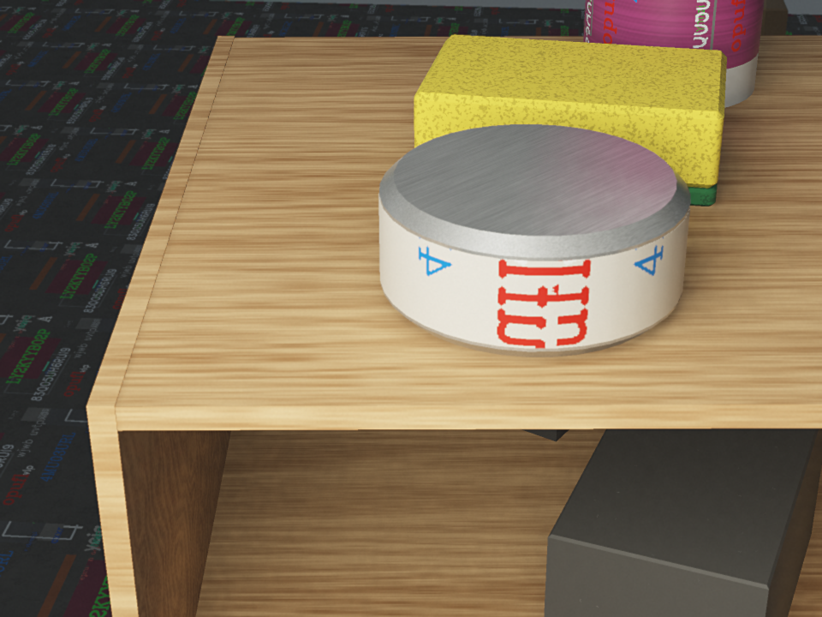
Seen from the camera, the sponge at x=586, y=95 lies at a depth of 477 mm.
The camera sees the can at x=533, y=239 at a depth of 378 mm.
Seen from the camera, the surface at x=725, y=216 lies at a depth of 471 mm.
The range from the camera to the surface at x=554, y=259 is 377 mm.
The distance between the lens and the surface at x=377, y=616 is 511 mm.
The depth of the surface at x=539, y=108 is 472 mm.
